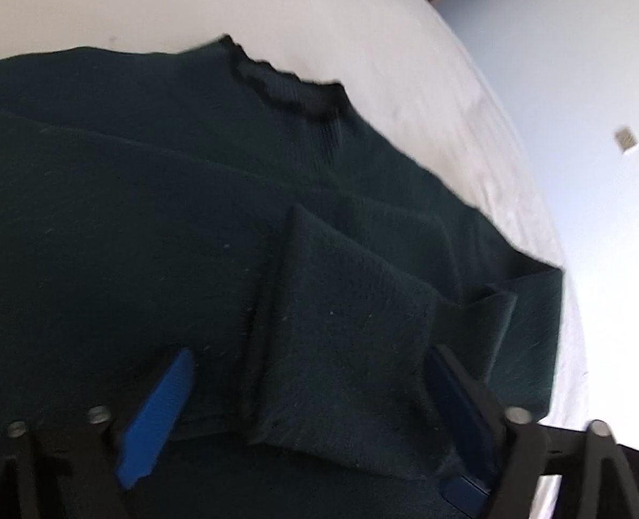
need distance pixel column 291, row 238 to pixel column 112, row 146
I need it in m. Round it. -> about 0.09 metres
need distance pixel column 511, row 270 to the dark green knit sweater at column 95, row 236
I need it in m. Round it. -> about 0.30 metres
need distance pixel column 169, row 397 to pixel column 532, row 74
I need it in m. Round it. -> about 1.71 metres
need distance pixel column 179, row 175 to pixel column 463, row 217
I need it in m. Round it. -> about 0.22 metres
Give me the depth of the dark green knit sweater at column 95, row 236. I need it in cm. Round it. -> about 10 centimetres
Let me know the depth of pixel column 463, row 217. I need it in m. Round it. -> about 0.26 metres
